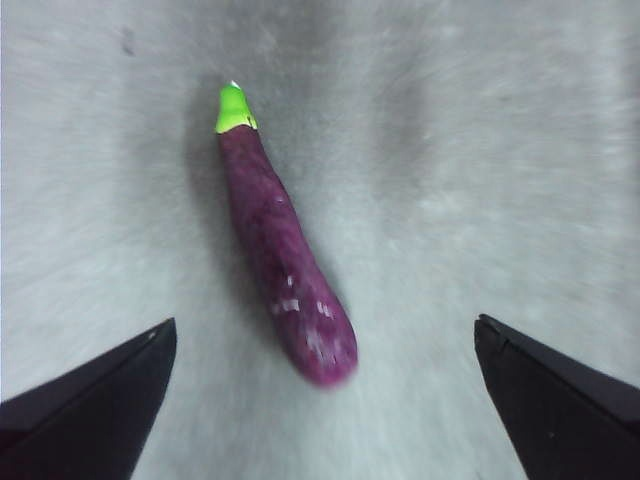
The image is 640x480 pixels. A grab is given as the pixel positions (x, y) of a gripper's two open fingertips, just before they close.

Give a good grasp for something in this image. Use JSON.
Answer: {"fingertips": [[223, 253], [312, 215]]}

